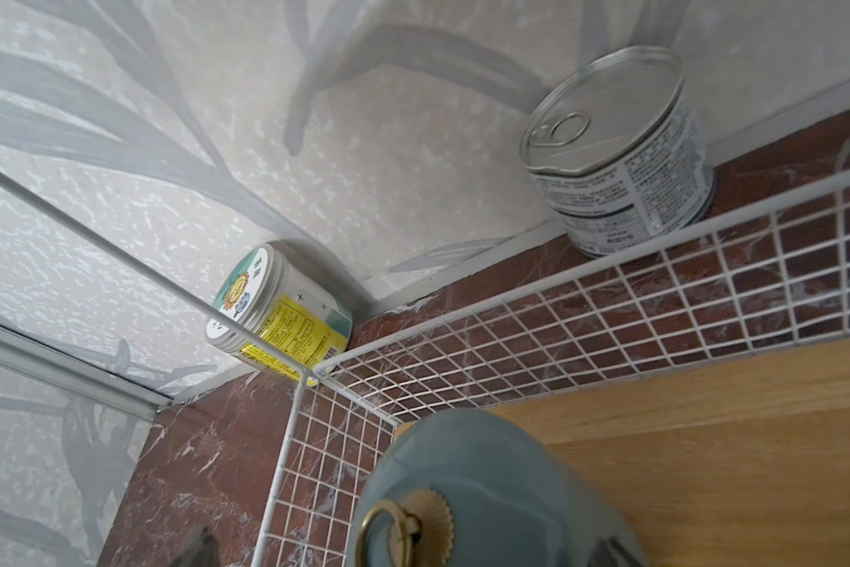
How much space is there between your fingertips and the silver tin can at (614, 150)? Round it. 7 inches.
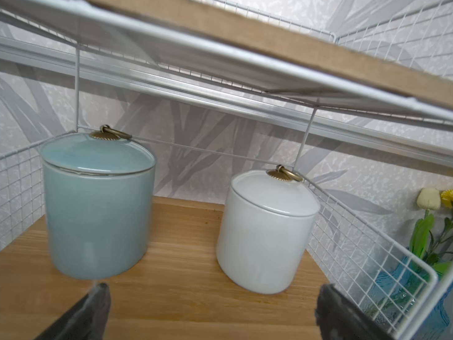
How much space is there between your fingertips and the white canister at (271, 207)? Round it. 3 inches.
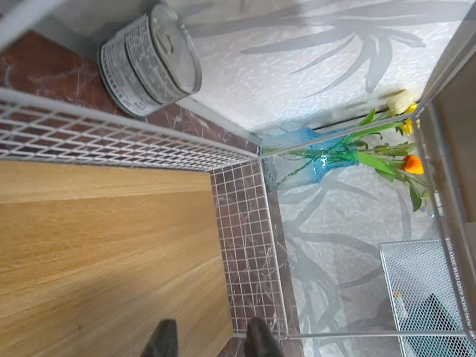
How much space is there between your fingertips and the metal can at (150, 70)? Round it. 8 inches.
